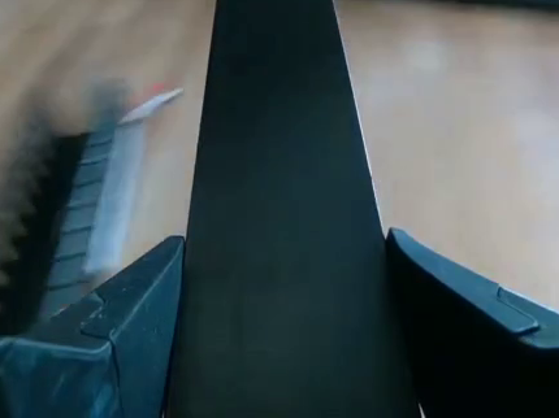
| finger-to-black strip at (289, 351) gap | 3 cm |
